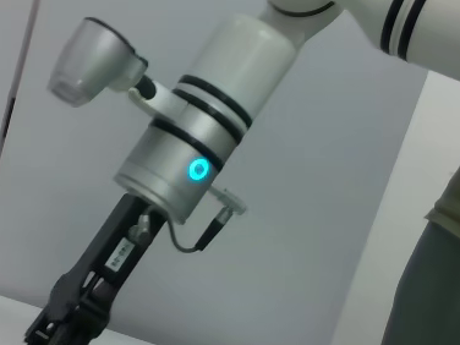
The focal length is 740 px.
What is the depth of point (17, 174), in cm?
76.4
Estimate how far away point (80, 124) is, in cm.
75.3
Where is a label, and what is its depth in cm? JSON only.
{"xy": [125, 247], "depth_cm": 46.6}
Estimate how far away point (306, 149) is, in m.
0.75
